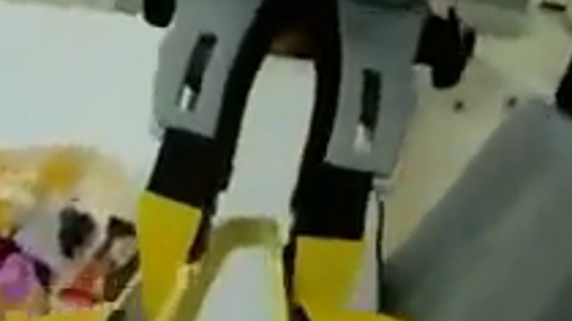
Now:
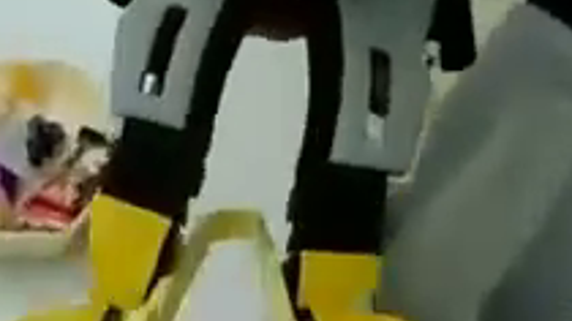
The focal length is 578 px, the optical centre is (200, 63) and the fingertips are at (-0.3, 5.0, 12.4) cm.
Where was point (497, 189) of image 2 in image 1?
[504, 273]
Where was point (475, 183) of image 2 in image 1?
[483, 270]
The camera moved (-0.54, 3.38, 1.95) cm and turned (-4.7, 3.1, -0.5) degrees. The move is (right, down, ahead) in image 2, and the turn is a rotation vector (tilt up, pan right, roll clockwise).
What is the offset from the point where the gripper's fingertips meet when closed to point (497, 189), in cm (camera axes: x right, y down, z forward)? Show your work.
In image 1: (504, 273)
Lens distortion: too large to triangulate
Estimated depth ~ 28.4 cm
Right of the camera ~ 16.4 cm
Down from the camera ~ 7.0 cm
From the fingertips = (right, down, depth) - fingertips = (16.4, 7.0, 28.4) - (-0.3, 5.0, 12.4) = (16.7, 2.0, 16.0) cm
Is that point where the fingertips would close? no
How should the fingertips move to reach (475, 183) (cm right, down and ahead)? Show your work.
In image 1: (483, 270)
Lens distortion: too large to triangulate
Estimated depth ~ 30.1 cm
Right of the camera ~ 15.8 cm
Down from the camera ~ 7.0 cm
From the fingertips = (right, down, depth) - fingertips = (15.8, 7.0, 30.1) - (-0.3, 5.0, 12.4) = (16.1, 2.0, 17.7) cm
Is that point where the fingertips would close? no
